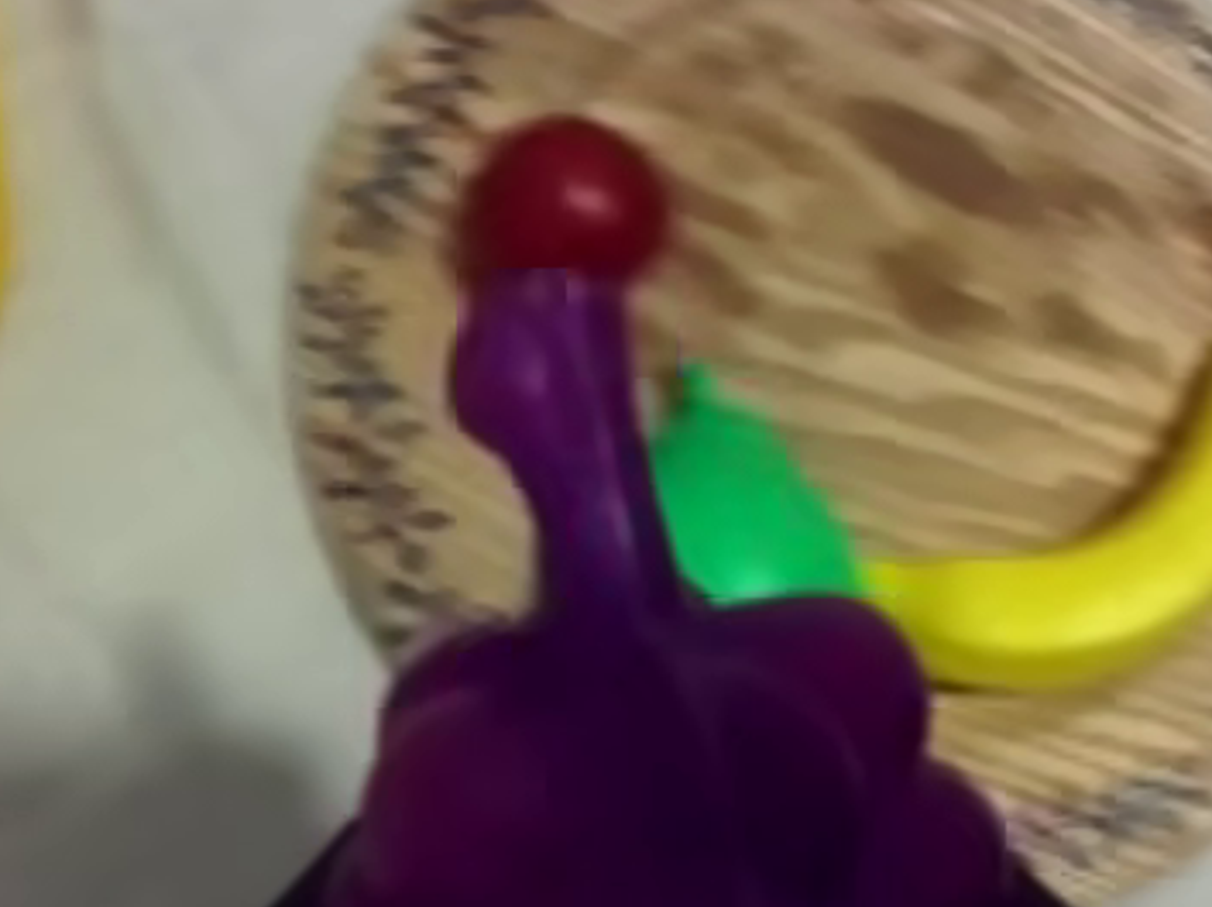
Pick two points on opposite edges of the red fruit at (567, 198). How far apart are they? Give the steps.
Real span ≈ 4.8 cm
Endpoints: (469, 194), (668, 204)
Apparent span = √((668 - 469)² + (204 - 194)²) = 199 px
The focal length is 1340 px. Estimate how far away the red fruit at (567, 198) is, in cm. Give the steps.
Depth = focal length × real span / apparent span = 1340 × 4.8 / 199 = 32.3 cm
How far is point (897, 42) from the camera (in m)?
0.365
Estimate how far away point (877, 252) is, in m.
0.359
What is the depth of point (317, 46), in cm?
34.7
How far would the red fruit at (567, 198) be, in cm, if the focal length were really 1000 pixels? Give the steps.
Depth = focal length × real span / apparent span = 1000 × 4.8 / 199 = 24.1 cm
